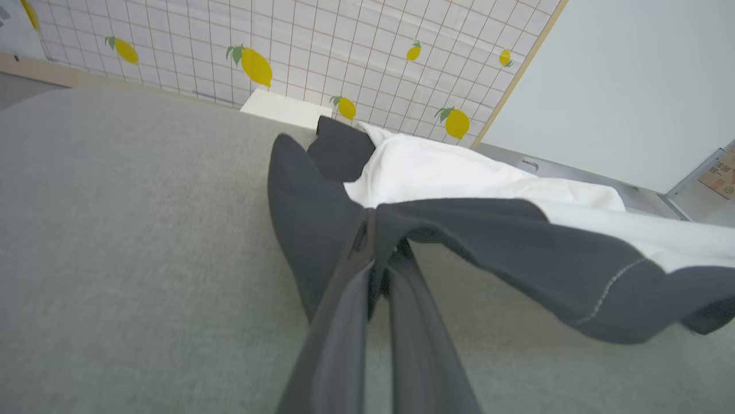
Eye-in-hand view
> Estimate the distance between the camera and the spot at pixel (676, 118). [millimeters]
roughly 1009 millimeters
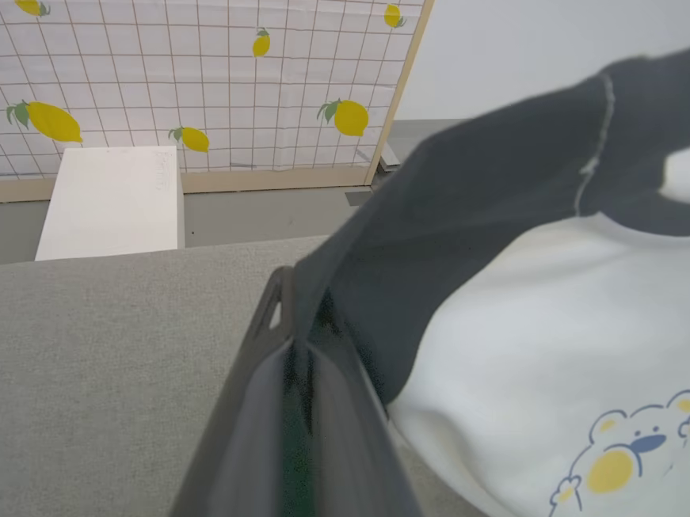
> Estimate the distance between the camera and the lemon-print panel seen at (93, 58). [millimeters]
roughly 556 millimeters
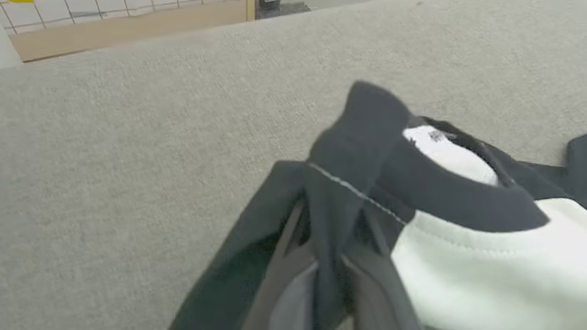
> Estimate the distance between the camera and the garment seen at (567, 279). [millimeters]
roughly 127 millimeters
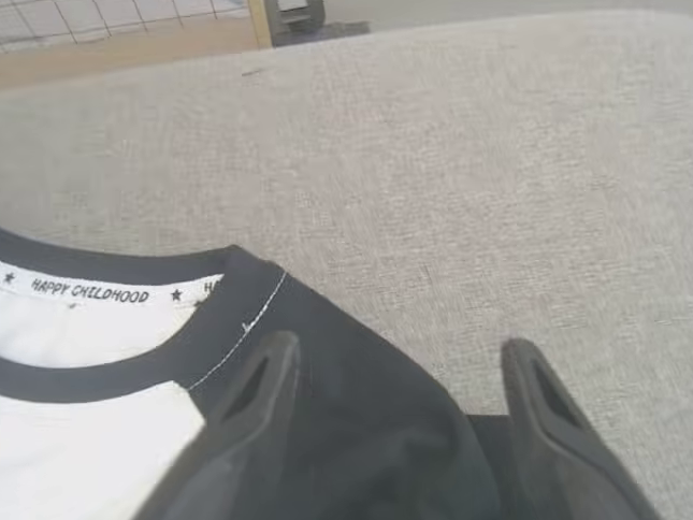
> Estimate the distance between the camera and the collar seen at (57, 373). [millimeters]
roughly 193 millimeters
